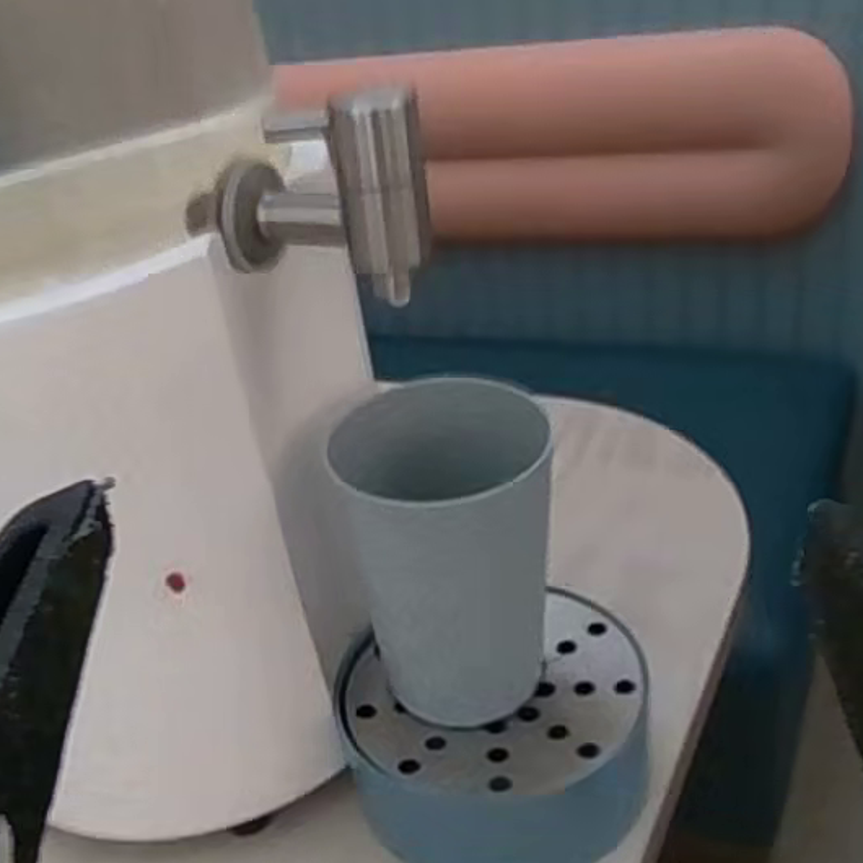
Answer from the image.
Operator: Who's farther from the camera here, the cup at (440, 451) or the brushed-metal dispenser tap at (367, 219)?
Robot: the cup
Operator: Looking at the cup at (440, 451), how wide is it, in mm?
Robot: roughly 65 mm
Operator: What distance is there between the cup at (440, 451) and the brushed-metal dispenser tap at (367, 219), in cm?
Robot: roughly 10.4 cm
